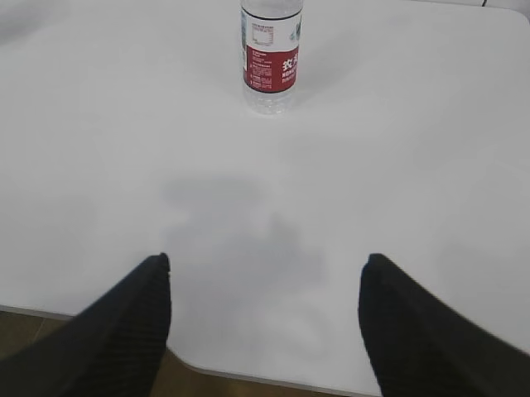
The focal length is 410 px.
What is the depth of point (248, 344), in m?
0.330
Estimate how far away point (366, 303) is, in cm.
11.3
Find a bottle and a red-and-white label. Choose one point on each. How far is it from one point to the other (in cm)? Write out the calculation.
Bottle: pixel (271, 22), depth ~ 39.6 cm
Red-and-white label: pixel (271, 40), depth ~ 41.2 cm
Gap in the image plane ~ 1.2 cm
Depth gap = 41.2 - 39.6 = 1.6 cm
Straight-line distance = sqrt(gap in the image plane**2 + depth gap**2) = sqrt(1.2**2 + 1.6**2) = 2.0 cm
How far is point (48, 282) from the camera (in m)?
0.360
